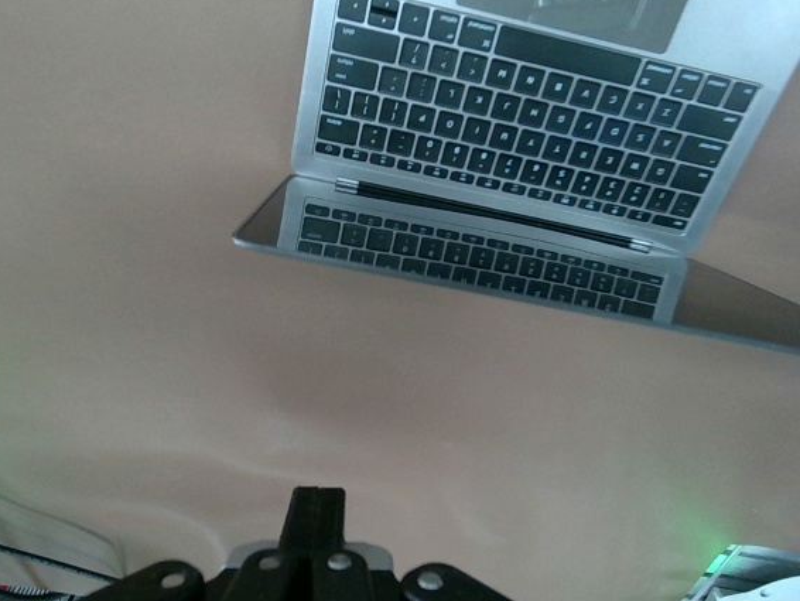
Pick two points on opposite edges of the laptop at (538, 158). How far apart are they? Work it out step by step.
Real size ≈ 30.8 cm
Edge pixels: (293, 158), (745, 158)
Size in the image = 745 - 293 = 452 px
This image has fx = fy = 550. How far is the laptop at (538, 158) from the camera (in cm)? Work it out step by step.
Depth = focal length × real size / size in the image = 550 × 30.8 / 452 = 37.5 cm
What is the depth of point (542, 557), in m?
0.572
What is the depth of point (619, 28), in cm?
33.3
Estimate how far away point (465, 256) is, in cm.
26.1
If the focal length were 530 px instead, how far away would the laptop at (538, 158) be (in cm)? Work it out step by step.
Depth = focal length × real size / size in the image = 530 × 30.8 / 452 = 36.1 cm
